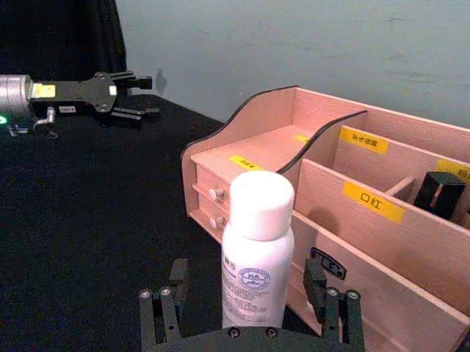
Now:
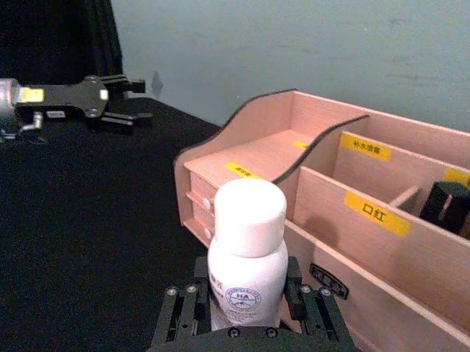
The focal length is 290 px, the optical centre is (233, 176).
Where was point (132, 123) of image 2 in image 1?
[140, 118]
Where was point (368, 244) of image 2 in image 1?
[365, 231]
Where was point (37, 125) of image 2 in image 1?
[50, 120]
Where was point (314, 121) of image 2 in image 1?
[315, 116]
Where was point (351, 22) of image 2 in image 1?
[351, 20]
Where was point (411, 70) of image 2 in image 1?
[408, 67]
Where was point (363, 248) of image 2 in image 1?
[361, 234]
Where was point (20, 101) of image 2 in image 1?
[34, 97]
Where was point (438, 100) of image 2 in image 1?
[434, 96]
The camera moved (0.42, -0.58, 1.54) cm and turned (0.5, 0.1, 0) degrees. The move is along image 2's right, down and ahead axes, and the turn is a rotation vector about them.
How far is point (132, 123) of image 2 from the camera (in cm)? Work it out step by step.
Same point in image 1: (140, 118)
Lens distortion: small
Without the rotation = (140, 118) rotated by (-0.5, -0.1, 0) degrees = (140, 121)
Parallax in x = 140 - 132 = 8 px, too small to triangulate
Depth by eye ~ 34.7 cm
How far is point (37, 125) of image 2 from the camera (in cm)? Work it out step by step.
Same point in image 1: (50, 120)
Lens distortion: small
Without the rotation = (50, 120) rotated by (-0.5, -0.1, 0) degrees = (50, 123)
Parallax in x = 50 - 37 = 13 px
Pixels from centre = 50 - 233 = -183 px
Depth = (focal length * move right - pixels from centre * move ahead) / parallax = (290 * 0.42 - (-183) * 1.54) / 13 = (121.8 - (-281.82)) / 13 = 403.62 / 13 = 31.0 cm
